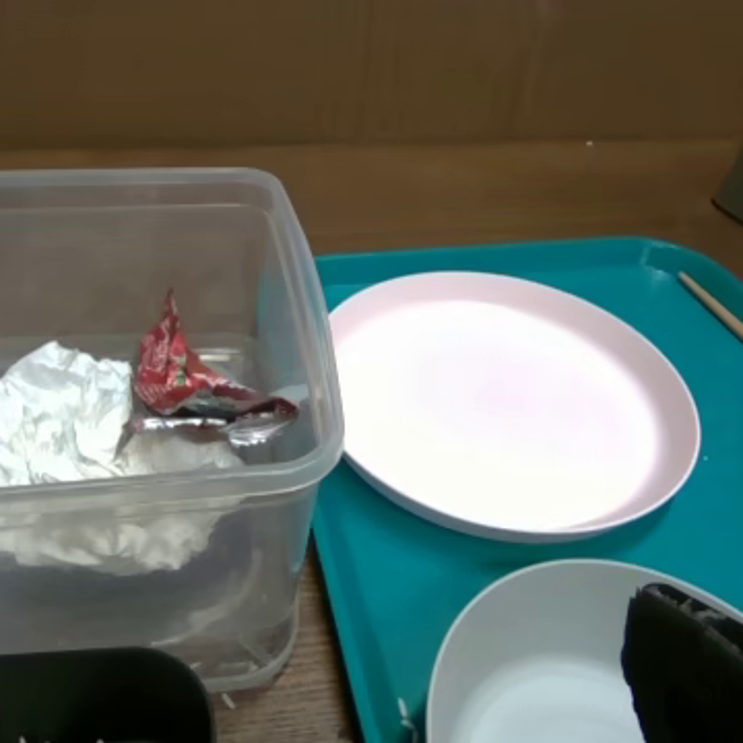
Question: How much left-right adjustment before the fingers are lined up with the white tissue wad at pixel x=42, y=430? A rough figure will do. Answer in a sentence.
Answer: For the fingers to line up with the white tissue wad at pixel x=42, y=430, the hand should shift 4 in left.

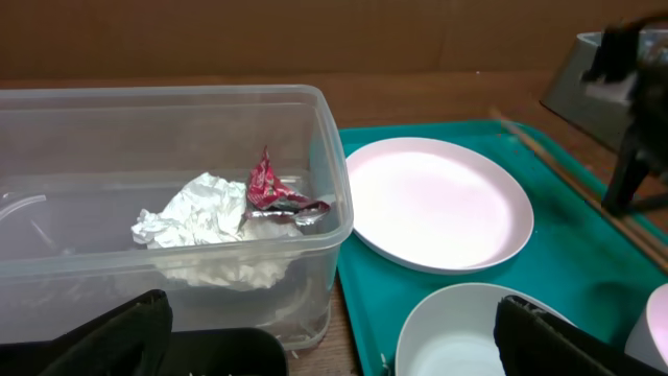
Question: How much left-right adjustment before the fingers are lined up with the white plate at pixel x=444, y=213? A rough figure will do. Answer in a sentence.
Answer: For the fingers to line up with the white plate at pixel x=444, y=213, the hand should shift 4 in right.

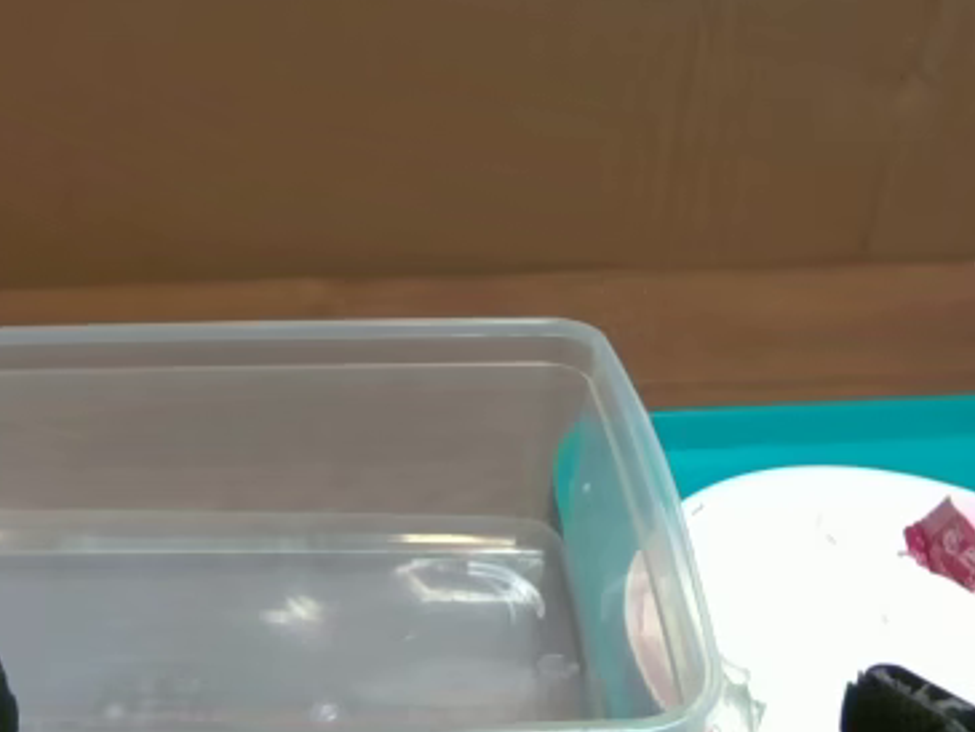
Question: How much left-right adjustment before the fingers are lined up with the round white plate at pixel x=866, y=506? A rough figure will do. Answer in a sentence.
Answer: For the fingers to line up with the round white plate at pixel x=866, y=506, the hand should shift 7 in right.

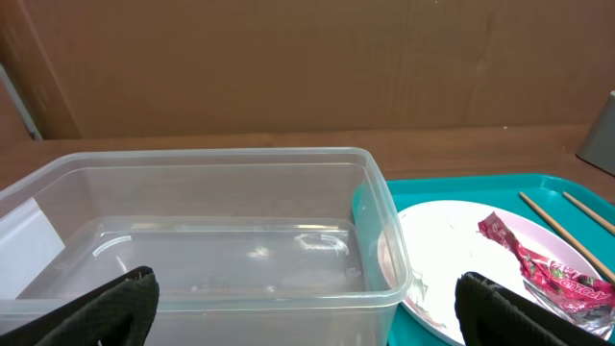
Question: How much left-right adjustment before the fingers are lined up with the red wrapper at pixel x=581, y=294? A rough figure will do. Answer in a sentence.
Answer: For the fingers to line up with the red wrapper at pixel x=581, y=294, the hand should shift 9 in right.

